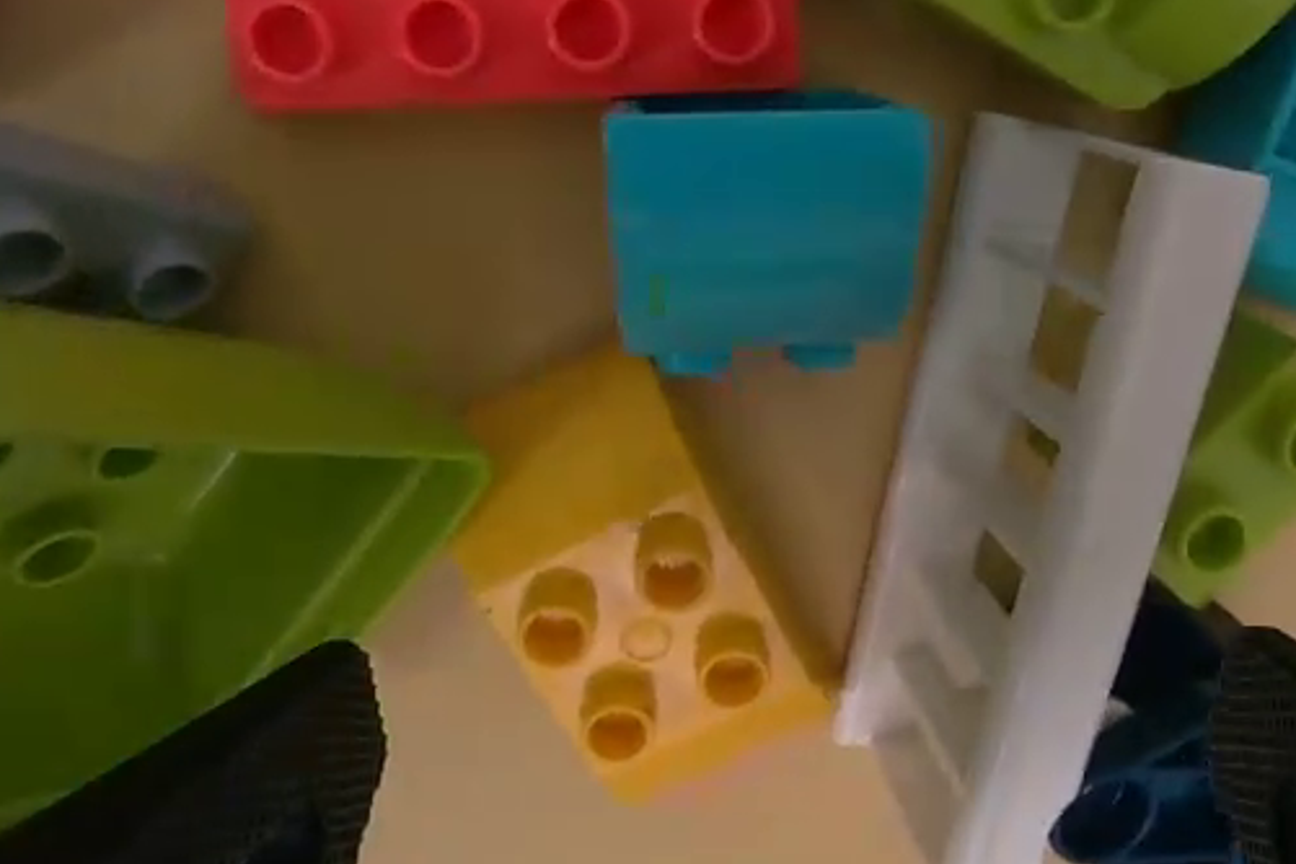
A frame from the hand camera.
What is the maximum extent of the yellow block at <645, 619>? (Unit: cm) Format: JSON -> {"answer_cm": 5.8}
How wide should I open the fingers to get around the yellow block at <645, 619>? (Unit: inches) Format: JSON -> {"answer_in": 1.2}
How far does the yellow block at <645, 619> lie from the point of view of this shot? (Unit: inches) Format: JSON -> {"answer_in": 5.1}
